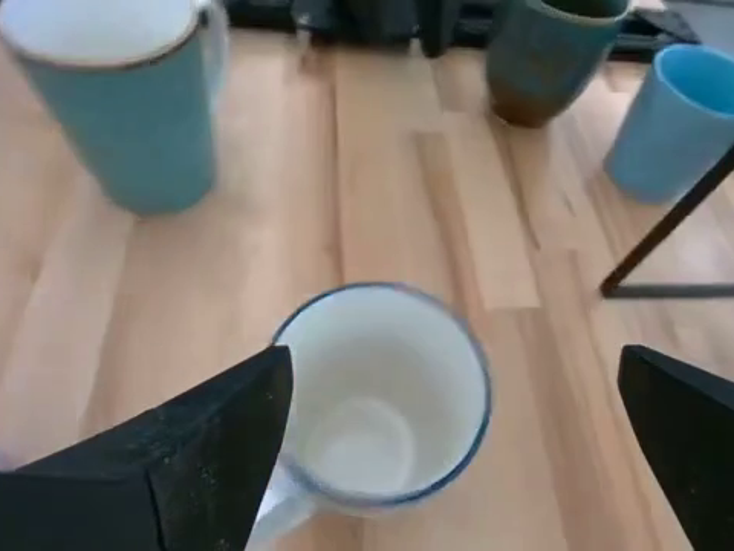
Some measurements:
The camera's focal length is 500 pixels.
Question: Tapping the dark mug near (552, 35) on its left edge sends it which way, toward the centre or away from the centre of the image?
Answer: away from the centre

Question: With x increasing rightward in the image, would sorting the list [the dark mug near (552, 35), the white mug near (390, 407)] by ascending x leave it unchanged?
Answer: no

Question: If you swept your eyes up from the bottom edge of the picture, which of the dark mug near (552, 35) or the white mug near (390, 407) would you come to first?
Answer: the white mug

